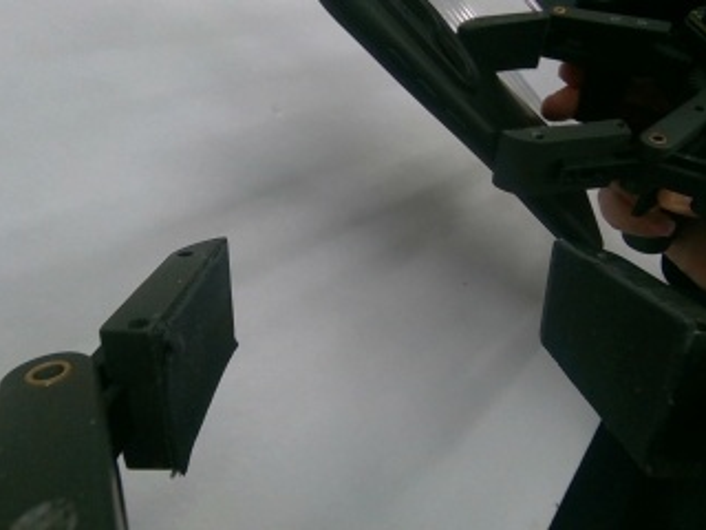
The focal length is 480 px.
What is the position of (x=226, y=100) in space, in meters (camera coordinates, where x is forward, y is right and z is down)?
(0.237, -0.063, -0.082)

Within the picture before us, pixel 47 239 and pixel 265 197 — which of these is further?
pixel 265 197

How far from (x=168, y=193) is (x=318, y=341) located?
0.090 meters

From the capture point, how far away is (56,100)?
19.0cm

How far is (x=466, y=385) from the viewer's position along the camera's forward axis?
0.796ft

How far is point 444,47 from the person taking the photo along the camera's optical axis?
0.154 m

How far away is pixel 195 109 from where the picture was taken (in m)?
0.224

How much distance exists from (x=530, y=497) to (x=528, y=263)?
140mm

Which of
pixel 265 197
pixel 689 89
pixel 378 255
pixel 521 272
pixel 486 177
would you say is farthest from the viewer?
pixel 486 177

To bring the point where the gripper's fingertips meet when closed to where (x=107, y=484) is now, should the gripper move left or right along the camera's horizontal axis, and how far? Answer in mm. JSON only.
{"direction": "left", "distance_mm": 32}

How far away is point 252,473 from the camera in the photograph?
0.172 m

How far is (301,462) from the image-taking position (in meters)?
0.183

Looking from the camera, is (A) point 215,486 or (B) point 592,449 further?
(B) point 592,449

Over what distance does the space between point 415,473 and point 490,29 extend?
7.72 inches

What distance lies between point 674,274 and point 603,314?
0.228m

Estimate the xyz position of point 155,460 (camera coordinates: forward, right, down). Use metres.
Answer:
(0.069, -0.029, 0.029)

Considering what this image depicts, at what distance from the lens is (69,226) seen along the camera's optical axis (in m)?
0.173

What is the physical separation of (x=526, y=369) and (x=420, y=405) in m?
0.082

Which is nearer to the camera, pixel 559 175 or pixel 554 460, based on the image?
pixel 559 175

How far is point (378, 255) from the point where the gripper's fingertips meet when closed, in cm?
13.5

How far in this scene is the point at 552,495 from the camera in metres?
0.243

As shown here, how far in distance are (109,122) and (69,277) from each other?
0.072 meters

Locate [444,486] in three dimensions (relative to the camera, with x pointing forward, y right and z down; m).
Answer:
(0.212, 0.040, 0.098)

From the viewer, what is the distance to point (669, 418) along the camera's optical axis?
73 millimetres

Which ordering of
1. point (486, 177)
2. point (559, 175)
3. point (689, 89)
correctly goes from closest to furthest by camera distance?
point (559, 175) < point (689, 89) < point (486, 177)

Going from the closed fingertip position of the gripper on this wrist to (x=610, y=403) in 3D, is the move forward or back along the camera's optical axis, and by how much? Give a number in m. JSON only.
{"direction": "back", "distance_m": 0.027}

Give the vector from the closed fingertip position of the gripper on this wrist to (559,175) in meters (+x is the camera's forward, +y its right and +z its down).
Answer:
(0.047, 0.061, -0.031)
